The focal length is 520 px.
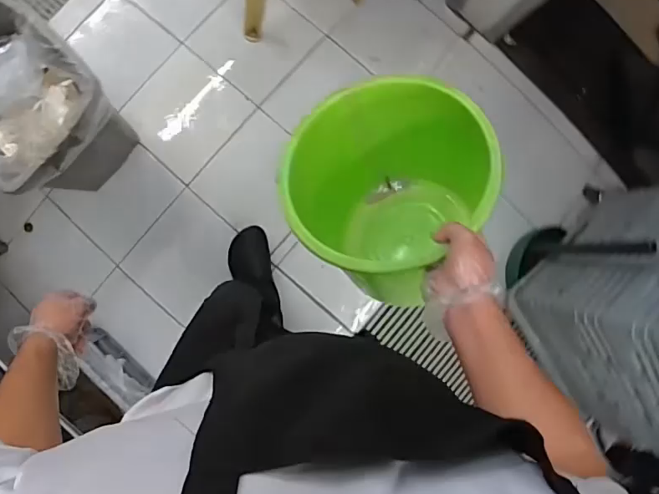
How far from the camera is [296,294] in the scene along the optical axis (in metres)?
1.315

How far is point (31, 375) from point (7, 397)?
0.153ft

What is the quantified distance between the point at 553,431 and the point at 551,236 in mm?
1164

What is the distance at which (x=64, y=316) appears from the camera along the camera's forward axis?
59.0 centimetres

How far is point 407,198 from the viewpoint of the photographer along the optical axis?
915 mm

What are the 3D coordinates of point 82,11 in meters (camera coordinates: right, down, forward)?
(-0.740, -0.723, 1.324)

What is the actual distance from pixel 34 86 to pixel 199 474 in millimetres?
1038

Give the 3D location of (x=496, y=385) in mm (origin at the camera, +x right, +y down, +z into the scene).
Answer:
(169, 138, 484)

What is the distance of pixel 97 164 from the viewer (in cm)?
132.3

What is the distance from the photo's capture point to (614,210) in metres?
1.304

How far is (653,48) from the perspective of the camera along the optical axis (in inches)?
58.19

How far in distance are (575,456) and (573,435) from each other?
0.025 m

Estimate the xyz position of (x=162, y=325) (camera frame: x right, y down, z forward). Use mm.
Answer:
(-453, 221, 1349)

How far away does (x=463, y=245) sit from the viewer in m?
0.574

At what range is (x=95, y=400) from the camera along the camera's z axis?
1140 millimetres

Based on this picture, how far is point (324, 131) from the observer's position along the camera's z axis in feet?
2.493
